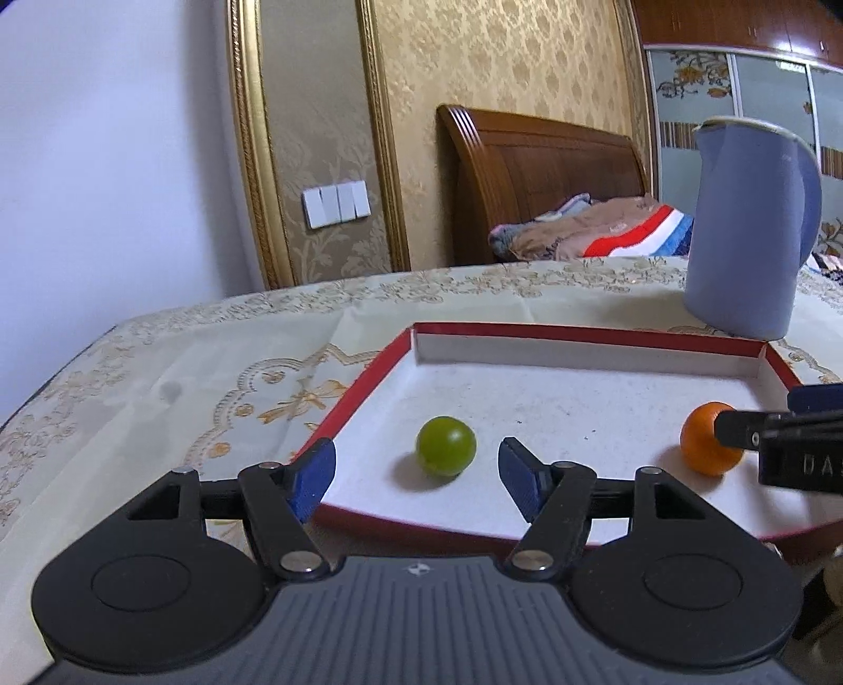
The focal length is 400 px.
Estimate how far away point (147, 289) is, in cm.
70.5
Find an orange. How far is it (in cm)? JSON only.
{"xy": [704, 452], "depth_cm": 17.0}
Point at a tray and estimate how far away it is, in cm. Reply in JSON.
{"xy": [607, 400], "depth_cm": 25.9}
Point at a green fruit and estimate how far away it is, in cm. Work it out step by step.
Pixel: (446, 443)
Edge pixels: (418, 433), (472, 460)
Span in the image = sqrt((472 - 418)^2 + (460 - 433)^2) = 60 px
True span: about 3.3 cm
Depth = focal length * true span / span in the image = 400 * 3.3 / 60 = 22.0 cm
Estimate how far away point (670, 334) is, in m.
0.27
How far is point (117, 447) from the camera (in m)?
0.26
